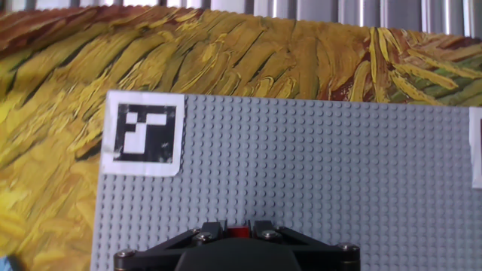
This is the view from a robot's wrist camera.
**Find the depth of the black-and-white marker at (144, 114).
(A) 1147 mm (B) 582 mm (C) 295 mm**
(C) 295 mm

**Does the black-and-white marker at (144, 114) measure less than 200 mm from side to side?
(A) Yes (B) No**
(A) Yes

